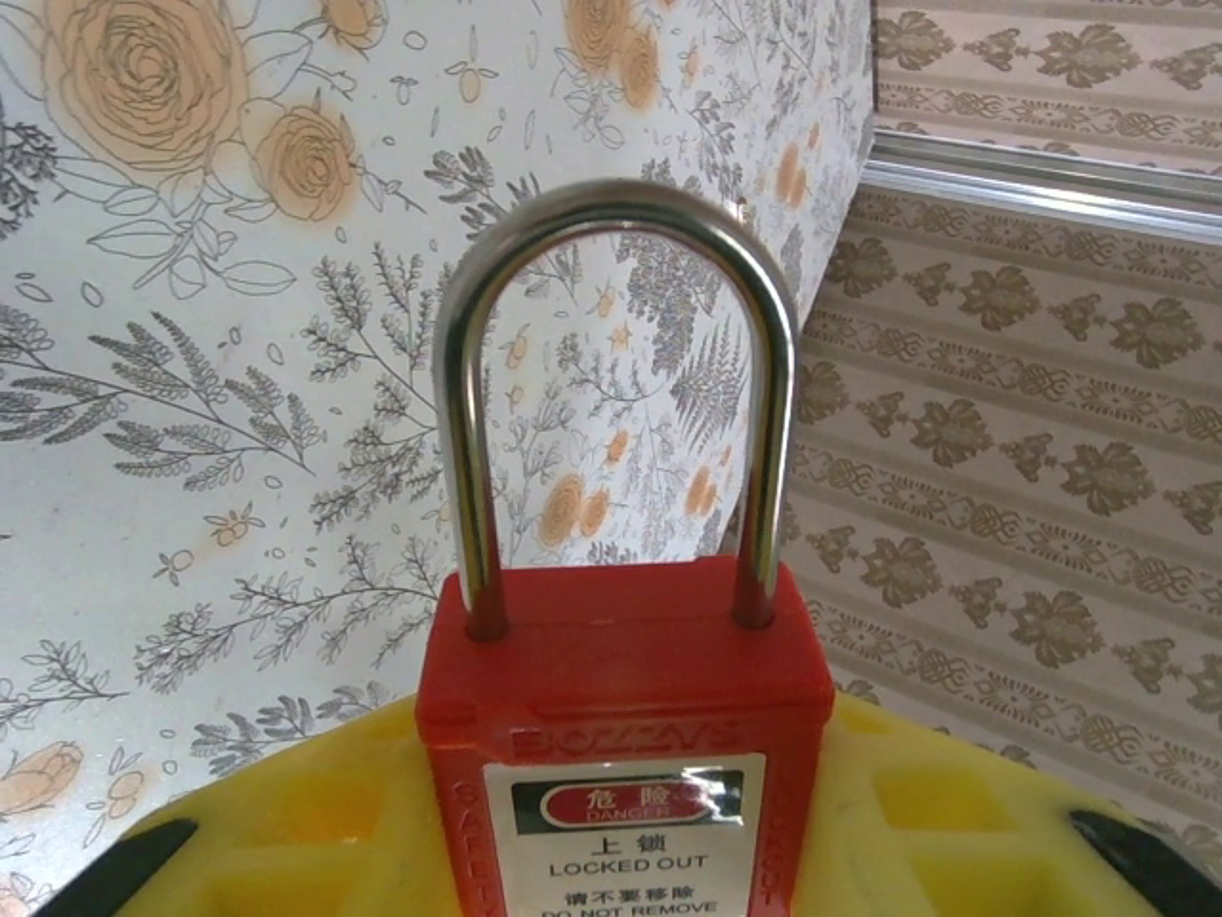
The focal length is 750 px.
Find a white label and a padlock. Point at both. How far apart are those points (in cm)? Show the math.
White label: pixel (631, 839), depth: about 7.7 cm
Padlock: pixel (621, 721), depth: about 6.9 cm
Offset across the image: about 1.5 cm
Depth offset = 7.7 - 6.9 = 0.8 cm
Straight-line distance = sqrt(offset across the image^2 + depth offset^2) = sqrt(1.5^2 + 0.8^2) = 1.7 cm
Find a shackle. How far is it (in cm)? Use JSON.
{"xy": [613, 205], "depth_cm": 6.1}
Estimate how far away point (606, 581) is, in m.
0.08
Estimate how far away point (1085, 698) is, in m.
0.62
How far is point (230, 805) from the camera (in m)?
0.07
